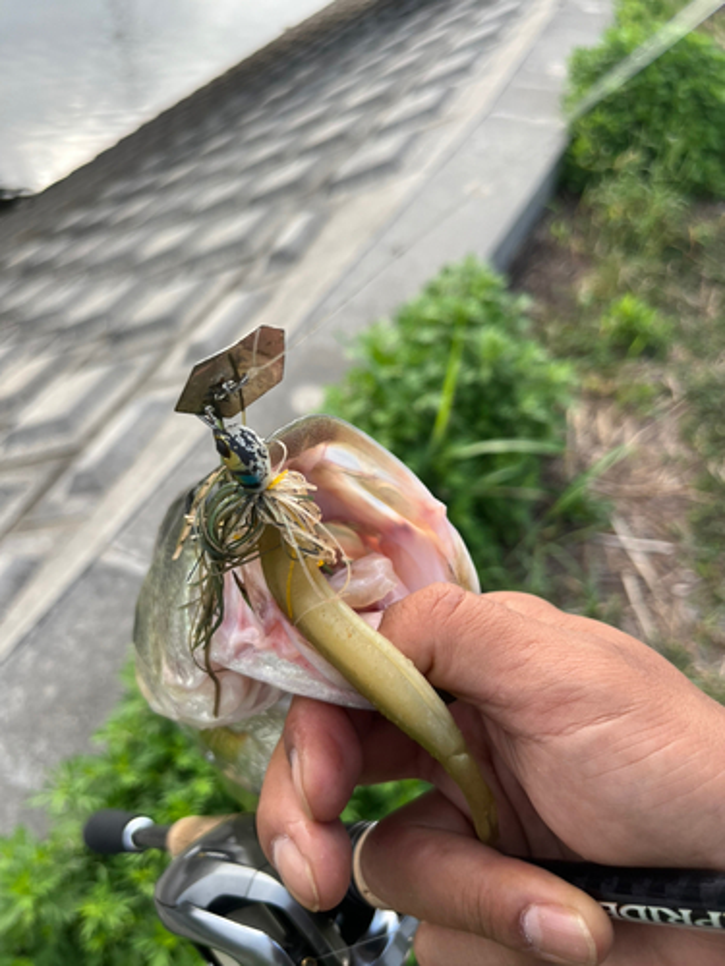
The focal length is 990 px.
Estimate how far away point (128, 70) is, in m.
0.234
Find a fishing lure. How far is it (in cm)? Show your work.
Position in the image: (296, 561)
Edges: (188, 383), (482, 839)
Size in the image = √((482 - 188)² + (839 - 383)²) = 543 px
Real size ≈ 14.1 cm
Distance from the camera = focal length × real size / size in the image = 990 × 14.1 / 543 = 25.7 cm
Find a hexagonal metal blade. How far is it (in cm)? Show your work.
Position in the image: (234, 375)
Edges: (178, 412), (283, 340)
Size in the image = √((283 - 178)² + (412 - 340)²) = 127 px
Real size ≈ 2.7 cm
Distance from the camera = focal length × real size / size in the image = 990 × 2.7 / 127 = 21.0 cm
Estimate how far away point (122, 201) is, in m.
0.246
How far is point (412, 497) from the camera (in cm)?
28.8
